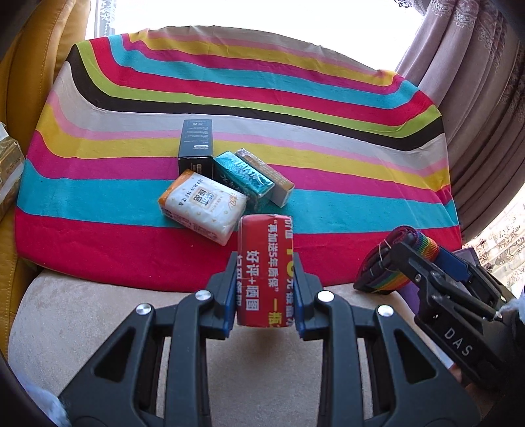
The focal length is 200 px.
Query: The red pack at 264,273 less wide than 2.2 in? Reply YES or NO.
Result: YES.
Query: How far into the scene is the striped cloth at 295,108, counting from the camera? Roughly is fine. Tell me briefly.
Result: Close to 16 in.
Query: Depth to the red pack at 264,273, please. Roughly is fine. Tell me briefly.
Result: 4 in.
